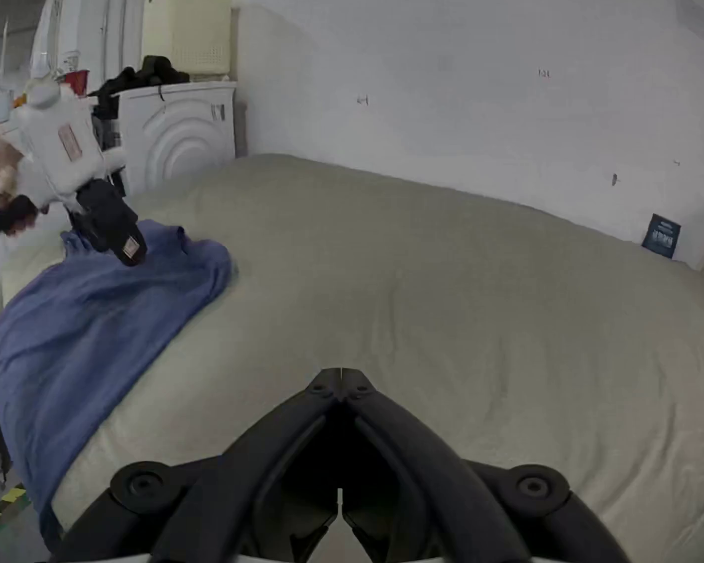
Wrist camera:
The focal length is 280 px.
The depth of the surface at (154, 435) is 0.19 m.
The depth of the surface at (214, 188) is 0.71 m.
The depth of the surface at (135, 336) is 0.28 m.
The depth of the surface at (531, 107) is 0.69 m.
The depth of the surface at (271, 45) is 0.93 m.
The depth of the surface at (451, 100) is 0.79 m.
